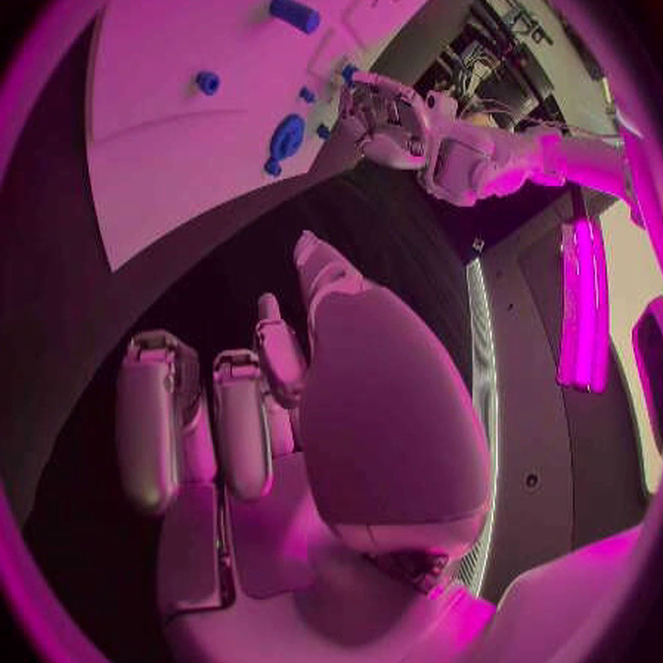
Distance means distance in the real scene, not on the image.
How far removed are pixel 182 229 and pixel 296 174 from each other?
249mm

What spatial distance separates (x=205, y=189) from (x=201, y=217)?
0.055 meters

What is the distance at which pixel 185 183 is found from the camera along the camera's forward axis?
144mm

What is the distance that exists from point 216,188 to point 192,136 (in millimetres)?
80

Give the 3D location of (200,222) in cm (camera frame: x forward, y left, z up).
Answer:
(22.3, 18.0, 12.1)

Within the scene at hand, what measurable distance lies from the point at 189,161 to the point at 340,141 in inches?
16.20

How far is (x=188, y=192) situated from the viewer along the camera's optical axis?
0.155m

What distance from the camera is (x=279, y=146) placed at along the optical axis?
224mm

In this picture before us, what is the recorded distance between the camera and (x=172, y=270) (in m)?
0.226

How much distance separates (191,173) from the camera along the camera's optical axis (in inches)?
5.58

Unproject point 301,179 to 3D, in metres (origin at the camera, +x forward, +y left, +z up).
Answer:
(0.415, 0.068, 0.287)

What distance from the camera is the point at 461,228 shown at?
7.173 ft

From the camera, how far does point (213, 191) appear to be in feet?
0.623

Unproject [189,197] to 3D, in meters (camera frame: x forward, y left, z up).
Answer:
(0.162, 0.150, 0.116)

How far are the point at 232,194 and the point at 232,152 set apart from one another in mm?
62

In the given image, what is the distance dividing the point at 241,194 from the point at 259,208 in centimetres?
10.5

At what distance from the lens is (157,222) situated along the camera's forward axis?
0.462ft

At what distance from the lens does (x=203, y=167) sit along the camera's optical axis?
150 mm
